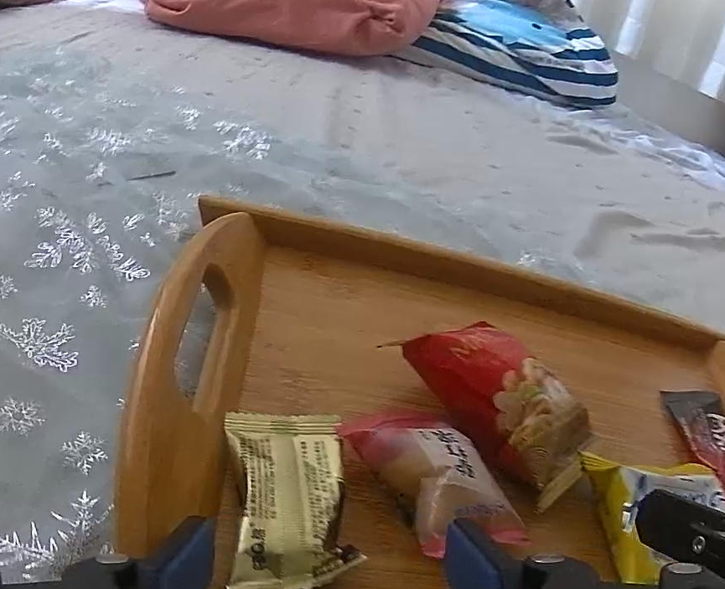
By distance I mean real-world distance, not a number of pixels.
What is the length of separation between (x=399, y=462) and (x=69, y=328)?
0.15 m

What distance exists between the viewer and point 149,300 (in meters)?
0.27

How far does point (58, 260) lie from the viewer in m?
0.28

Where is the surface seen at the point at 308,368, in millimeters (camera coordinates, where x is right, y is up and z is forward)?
(-22, -31, 261)

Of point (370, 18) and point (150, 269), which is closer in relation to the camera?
point (150, 269)

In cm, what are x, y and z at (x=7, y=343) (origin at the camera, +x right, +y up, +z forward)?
(-14.2, -1.6, 22.2)

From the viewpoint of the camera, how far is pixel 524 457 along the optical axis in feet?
0.71

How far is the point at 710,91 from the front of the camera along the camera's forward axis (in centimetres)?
154.7

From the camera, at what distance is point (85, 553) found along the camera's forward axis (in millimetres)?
161

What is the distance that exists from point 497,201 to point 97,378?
0.40 metres

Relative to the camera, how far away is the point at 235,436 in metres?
0.20

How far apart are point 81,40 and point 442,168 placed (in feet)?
1.84

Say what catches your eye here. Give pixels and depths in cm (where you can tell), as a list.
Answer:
- wooden tray (188, 370)
- gold packet (288, 500): 18.2 cm
- pink-and-white packet (435, 475): 19.2 cm

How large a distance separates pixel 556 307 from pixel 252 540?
0.26m

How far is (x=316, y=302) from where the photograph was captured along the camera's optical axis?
0.30 m

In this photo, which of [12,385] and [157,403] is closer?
[157,403]

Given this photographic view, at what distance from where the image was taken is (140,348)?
0.20m

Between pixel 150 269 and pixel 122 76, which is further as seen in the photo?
pixel 122 76
